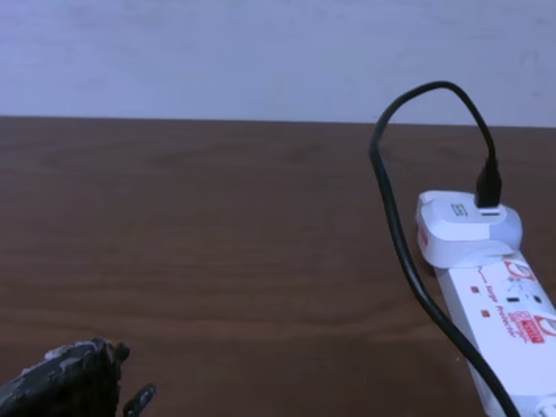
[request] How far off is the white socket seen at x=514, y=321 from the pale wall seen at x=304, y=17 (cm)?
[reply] 40.2
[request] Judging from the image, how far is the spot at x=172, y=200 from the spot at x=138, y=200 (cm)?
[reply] 3.0
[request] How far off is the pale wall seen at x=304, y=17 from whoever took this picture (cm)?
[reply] 55.5
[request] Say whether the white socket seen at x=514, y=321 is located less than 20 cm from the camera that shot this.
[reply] No.
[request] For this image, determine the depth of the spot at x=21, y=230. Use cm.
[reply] 44.2
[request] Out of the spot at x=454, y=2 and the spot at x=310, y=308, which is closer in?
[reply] spot at x=310, y=308
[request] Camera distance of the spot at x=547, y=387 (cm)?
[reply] 24.7
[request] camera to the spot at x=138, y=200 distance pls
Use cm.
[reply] 47.3
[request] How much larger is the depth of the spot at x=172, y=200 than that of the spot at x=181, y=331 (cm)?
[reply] 13.7
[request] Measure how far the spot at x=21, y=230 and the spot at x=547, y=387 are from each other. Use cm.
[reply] 40.2
